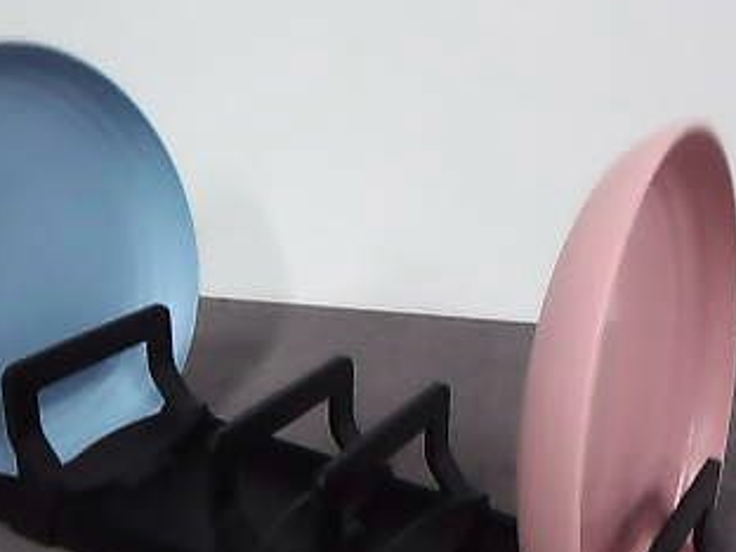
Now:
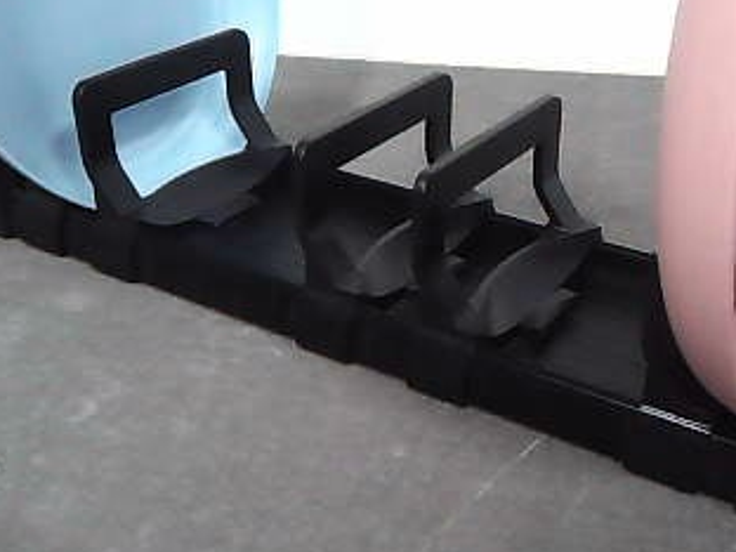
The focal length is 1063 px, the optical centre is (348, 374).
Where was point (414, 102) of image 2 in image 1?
[317, 387]
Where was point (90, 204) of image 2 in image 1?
[12, 471]
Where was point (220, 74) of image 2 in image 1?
[142, 344]
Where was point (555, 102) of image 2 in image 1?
[444, 390]
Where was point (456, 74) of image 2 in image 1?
[364, 319]
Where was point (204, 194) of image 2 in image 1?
[122, 458]
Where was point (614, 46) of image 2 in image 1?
[506, 297]
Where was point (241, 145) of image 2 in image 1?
[160, 405]
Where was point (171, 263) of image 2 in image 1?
[88, 530]
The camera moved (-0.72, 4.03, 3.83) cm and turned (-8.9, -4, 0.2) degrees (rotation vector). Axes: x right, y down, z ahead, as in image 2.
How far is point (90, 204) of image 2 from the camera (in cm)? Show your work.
In image 1: (12, 471)
Lens distortion: small
Corrected for the turn = (12, 471) rotated by (8.9, 4, -0.2) degrees = (93, 306)
Shift in y = 306 - 204 = 102 px
Pixels from centre = 306 - 374 = -68 px
Depth = (focal length * move down - pixels from centre * move ahead) / shift = (1063 * 4.03 - (-68) * 3.83) / 102 = (4283.89 - (-260.44)) / 102 = 4544.33 / 102 = 44.6 cm
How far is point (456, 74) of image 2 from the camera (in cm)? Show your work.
In image 1: (364, 319)
Lens distortion: small
Corrected for the turn = (364, 319) rotated by (8.9, 4, -0.2) degrees = (439, 150)
Shift in y = 150 - 74 = 76 px
Pixels from centre = 150 - 374 = -224 px
Depth = (focal length * move down - pixels from centre * move ahead) / shift = (1063 * 4.03 - (-224) * 3.83) / 76 = (4283.89 - (-857.92)) / 76 = 5141.81 / 76 = 67.7 cm
